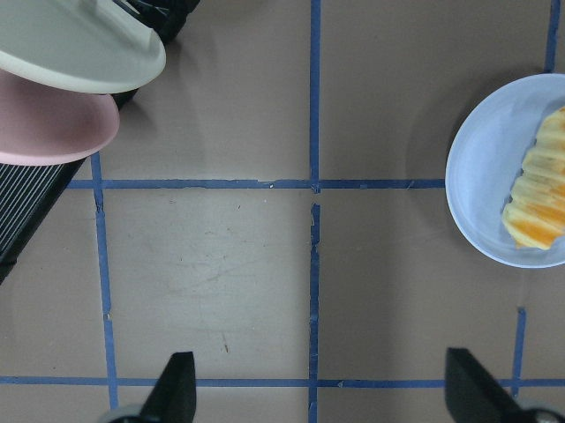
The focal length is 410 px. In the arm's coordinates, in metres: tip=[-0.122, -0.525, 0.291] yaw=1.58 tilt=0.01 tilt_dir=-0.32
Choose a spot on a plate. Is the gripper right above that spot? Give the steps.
Plate: at (493, 140)
Where the gripper would land: (299, 230)
Error right in the picture ≈ 0.210 m
Error up in the picture ≈ 0.095 m
Picture right, in the arm's axes = (cos(yaw), sin(yaw)) = (cos(1.58), sin(1.58)) = (-0.009, 1.000)
Picture up, in the arm's axes = (-sin(yaw), cos(yaw)) = (-1.000, -0.009)
Move = error right × picture right + error up × picture up = 0.210 × (-0.009, 1.000) + 0.095 × (-1.000, -0.009) = (-0.097, 0.209) m
New position = tip + move = (-0.122, -0.525) + (-0.097, 0.209) = (-0.219, -0.316) m
Distance to move = √((-0.097)² + 0.209²) = 0.230 m
Lined up (within 0.02 m)? 0.230 ≥ 0.02, so no
